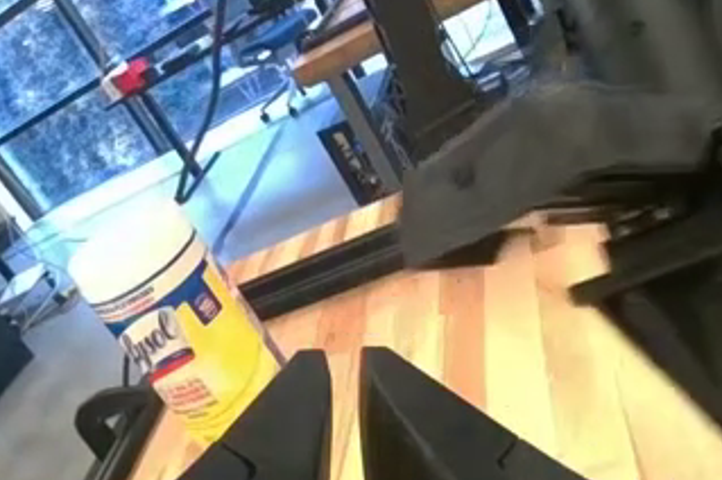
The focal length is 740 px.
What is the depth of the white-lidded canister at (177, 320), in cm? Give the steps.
True span ≈ 9.6 cm
Opposite edges: (129, 355), (227, 285)
Apparent span = √((227 - 129)² + (355 - 285)²) = 120 px
Distance from the camera = focal length · true span / apparent span = 740 · 9.6 / 120 = 59.2 cm
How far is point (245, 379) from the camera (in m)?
0.60
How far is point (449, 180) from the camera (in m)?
0.14
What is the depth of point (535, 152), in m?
0.12
